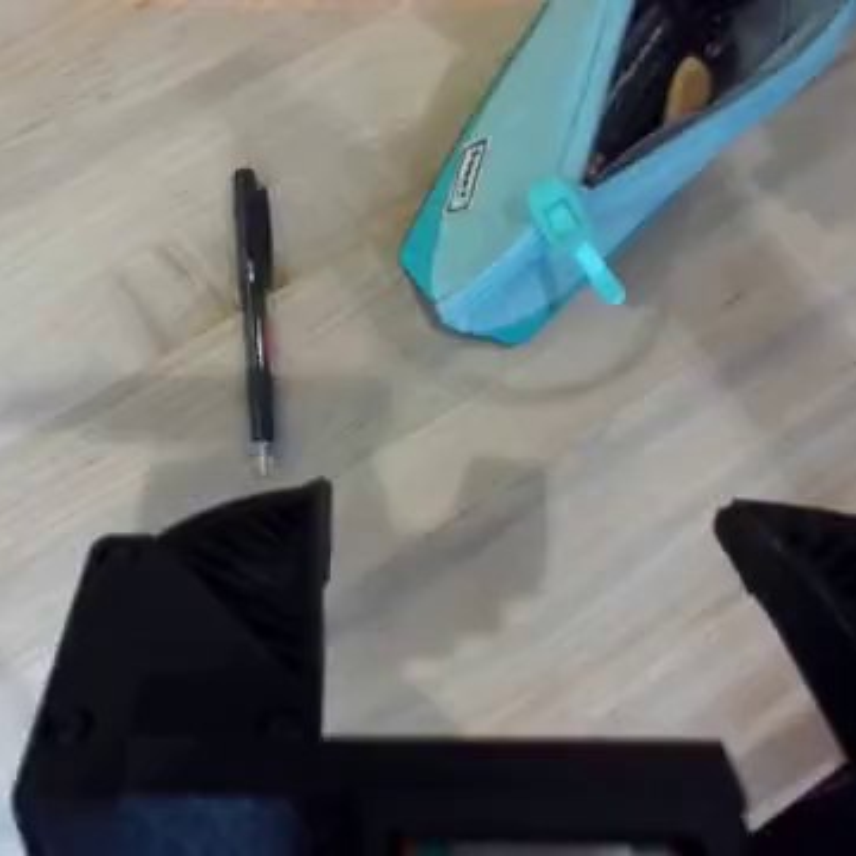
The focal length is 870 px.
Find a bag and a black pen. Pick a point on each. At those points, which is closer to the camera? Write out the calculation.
Bag: at (517, 234), depth ≈ 34.1 cm
Black pen: at (253, 203), depth ≈ 40.3 cm
Compare the depths: 34.1 < 40.3
Closer: bag
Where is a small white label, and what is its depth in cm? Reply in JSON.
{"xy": [464, 189], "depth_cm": 38.0}
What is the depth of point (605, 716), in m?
0.434
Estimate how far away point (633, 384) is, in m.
0.440
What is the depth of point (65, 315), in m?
0.398
